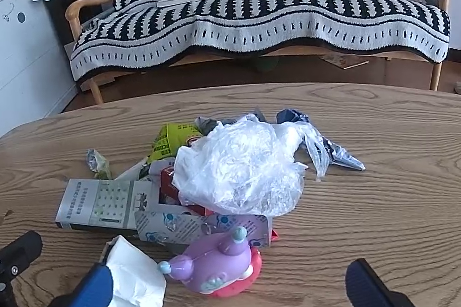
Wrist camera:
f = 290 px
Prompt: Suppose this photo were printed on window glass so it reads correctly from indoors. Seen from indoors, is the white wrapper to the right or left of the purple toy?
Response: Left.

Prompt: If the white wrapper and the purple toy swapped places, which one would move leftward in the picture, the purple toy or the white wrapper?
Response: The purple toy.

